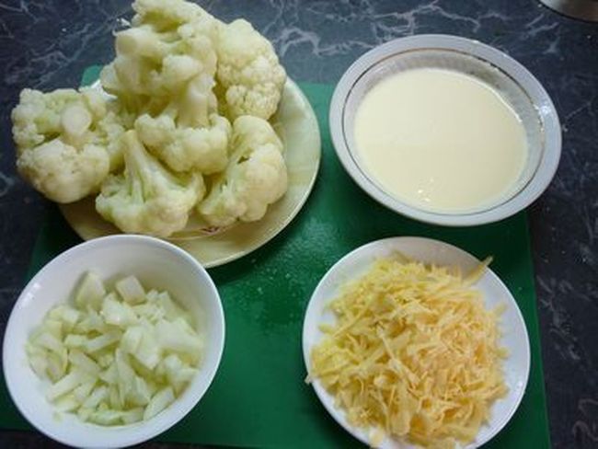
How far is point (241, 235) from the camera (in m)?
0.50
